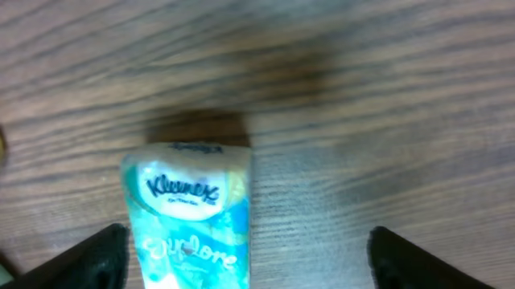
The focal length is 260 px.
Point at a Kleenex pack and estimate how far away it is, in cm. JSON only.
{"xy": [188, 225], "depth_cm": 10.8}
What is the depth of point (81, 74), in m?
0.115
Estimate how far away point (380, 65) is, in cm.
10.7
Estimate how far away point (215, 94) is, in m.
0.115
